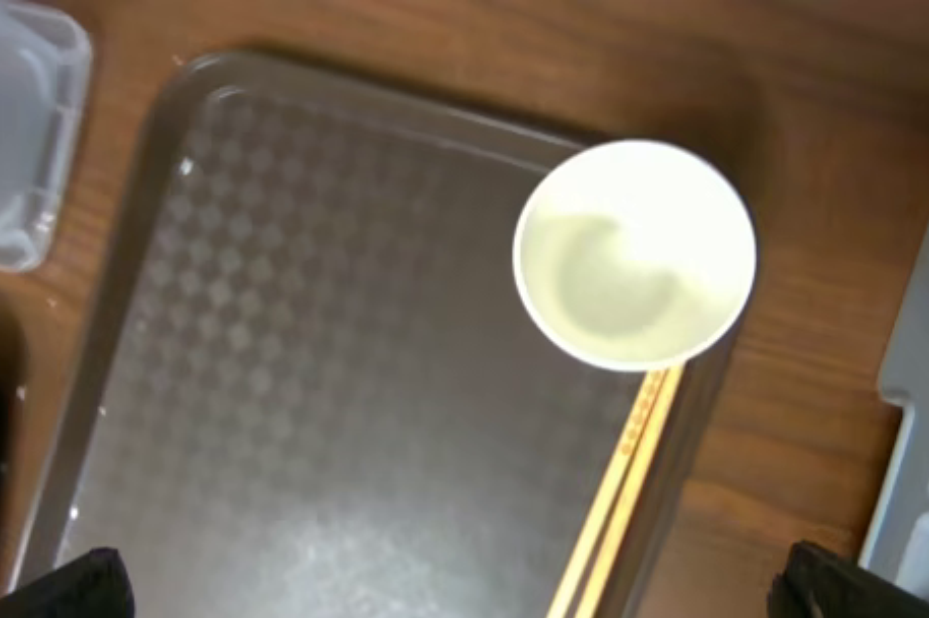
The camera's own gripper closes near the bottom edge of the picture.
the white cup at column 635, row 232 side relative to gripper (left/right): right
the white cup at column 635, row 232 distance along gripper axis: 15.8 centimetres
